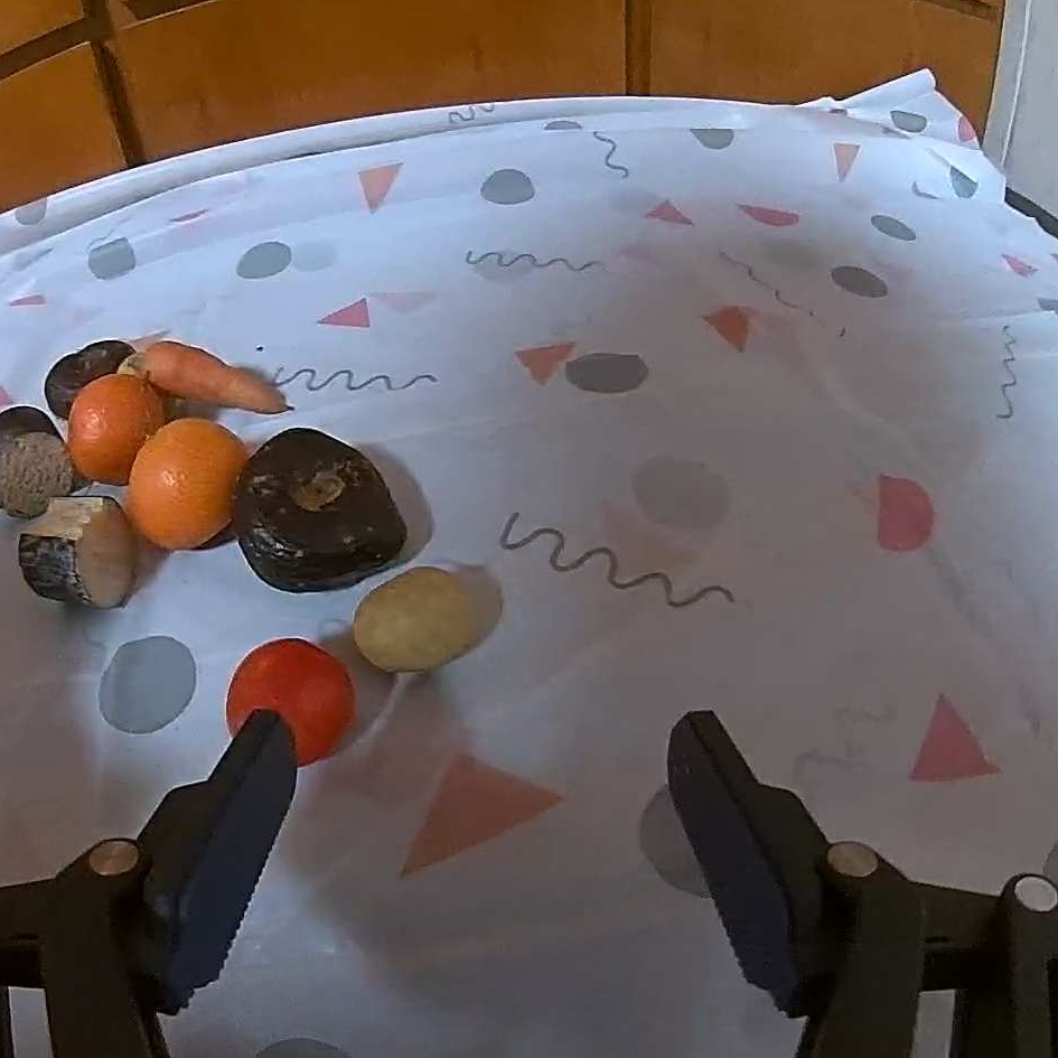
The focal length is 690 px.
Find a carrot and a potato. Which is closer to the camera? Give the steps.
Carrot: at (218, 375), depth ~ 23.7 cm
Potato: at (415, 618), depth ~ 16.0 cm
Compare the depths: 16.0 < 23.7
Closer to the camera: potato
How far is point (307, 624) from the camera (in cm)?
18.2
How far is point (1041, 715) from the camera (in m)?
0.140
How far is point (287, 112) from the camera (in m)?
0.424
